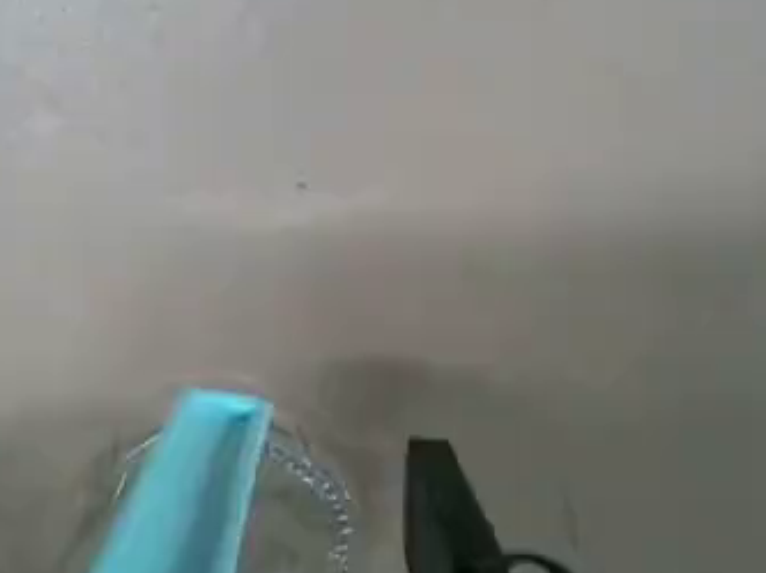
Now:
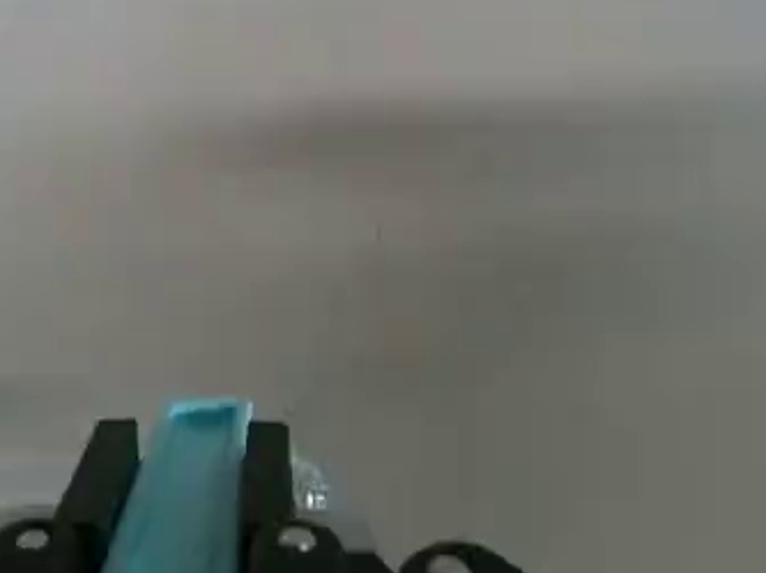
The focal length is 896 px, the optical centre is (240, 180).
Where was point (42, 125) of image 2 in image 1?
[112, 405]
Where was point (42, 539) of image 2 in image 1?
on the gripper
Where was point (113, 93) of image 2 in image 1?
[195, 358]
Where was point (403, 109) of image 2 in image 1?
[578, 346]
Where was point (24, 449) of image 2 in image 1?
out of view
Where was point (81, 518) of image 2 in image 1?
on the gripper
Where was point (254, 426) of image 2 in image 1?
on the gripper
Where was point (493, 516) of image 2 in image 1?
out of view
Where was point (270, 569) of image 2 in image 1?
on the gripper
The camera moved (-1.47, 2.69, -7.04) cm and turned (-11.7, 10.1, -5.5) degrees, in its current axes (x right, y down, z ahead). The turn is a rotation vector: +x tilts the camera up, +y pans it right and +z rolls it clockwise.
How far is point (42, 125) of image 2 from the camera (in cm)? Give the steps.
Same point in image 1: (112, 405)
Lens distortion: small
With the camera's turn undone = (112, 405) rotated by (11.7, -10.1, 5.5) degrees = (-62, 202)
Disparity in x = -62 - 42 = -104 px
Pixels from centre = -62 - 240 = -302 px
Depth = (focal length * move right - pixels from centre * move ahead) / disparity = (896 * (-1.47) - (-302) * (-7.04)) / (-104) = (-1317.12 - 2126.08) / (-104) = -3443.2 / (-104) = 33.1 cm
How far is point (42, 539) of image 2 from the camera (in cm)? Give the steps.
Same point in image 1: it moves with the camera, so can't triangulate
Depth ~ 10.9 cm
